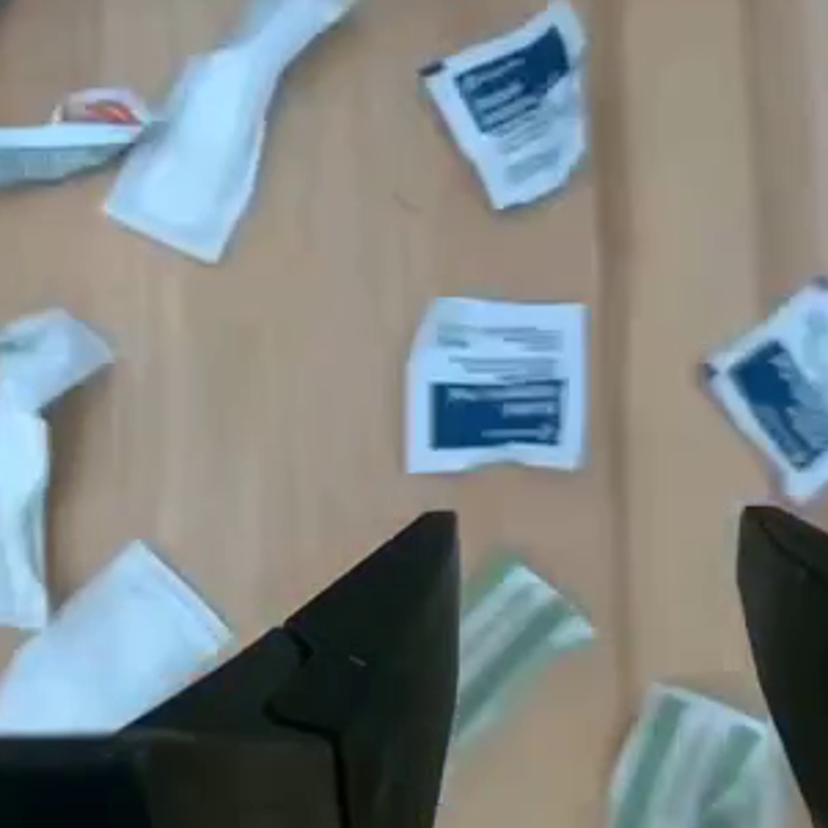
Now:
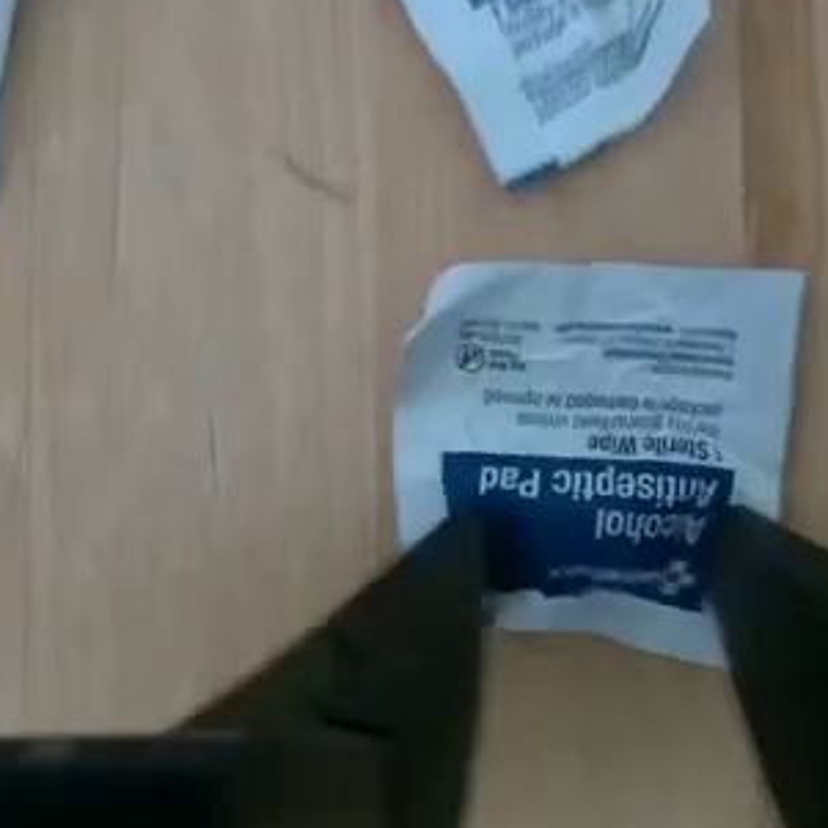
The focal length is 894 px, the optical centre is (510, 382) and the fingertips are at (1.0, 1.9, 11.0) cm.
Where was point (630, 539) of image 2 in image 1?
[521, 415]
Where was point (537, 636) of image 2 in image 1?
[481, 466]
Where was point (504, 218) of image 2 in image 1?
[494, 227]
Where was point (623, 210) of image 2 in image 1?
[546, 230]
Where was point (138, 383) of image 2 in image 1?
[320, 298]
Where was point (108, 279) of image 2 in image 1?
[305, 247]
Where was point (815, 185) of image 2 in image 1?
[630, 227]
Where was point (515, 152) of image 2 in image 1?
[502, 197]
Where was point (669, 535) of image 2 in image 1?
[540, 411]
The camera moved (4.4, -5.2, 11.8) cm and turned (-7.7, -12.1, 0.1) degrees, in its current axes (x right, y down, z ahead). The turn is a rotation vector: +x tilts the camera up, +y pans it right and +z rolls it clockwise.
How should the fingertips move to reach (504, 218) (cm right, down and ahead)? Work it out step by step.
In image 1: (494, 227)
Lens distortion: small
Corrected for the turn = (494, 227) rotated by (7.7, 12.1, -0.1) degrees = (688, 95)
Parallax in x = 688 - 504 = 184 px
Pixels from centre = 688 - 510 = 178 px
Depth = (focal length × move right - pixels from centre × move ahead) / parallax = (894 × 4.4 - 178 × 11.8) / 184 = (3933.6 - 2100.4) / 184 = 1833.2 / 184 = 10.0 cm
Right of the camera = (x - centre x) × depth / focal length = (504 - 510) × 10.0 / 894 = -0.1 cm
Down from the camera = (y - centre y) × depth / focal length = (218 - 382) × 10.0 / 894 = -1.8 cm
From the fingertips = (right, down, depth) - fingertips = (-0.1, -1.8, 10.0) - (1.0, 1.9, 11.0) = (-1.1, -3.7, -1.0) cm
Between the fingers? no
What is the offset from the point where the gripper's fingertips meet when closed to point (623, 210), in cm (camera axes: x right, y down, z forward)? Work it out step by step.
In image 1: (546, 230)
Lens distortion: small
Corrected for the turn = (546, 230) rotated by (7.7, 12.1, -0.1) degrees = (744, 95)
Parallax in x = 744 - 623 = 121 px
Pixels from centre = 744 - 510 = 234 px
Depth = (focal length × move right - pixels from centre × move ahead) / parallax = (894 × 4.4 - 234 × 11.8) / 121 = (3933.6 - 2761.2) / 121 = 1172.4 / 121 = 9.7 cm
Right of the camera = (x - centre x) × depth / focal length = (623 - 510) × 9.7 / 894 = 1.2 cm
Down from the camera = (y - centre y) × depth / focal length = (210 - 382) × 9.7 / 894 = -1.9 cm
From the fingertips = (right, down, depth) - fingertips = (1.2, -1.9, 9.7) - (1.0, 1.9, 11.0) = (0.2, -3.8, -1.3) cm
Between the fingers? no
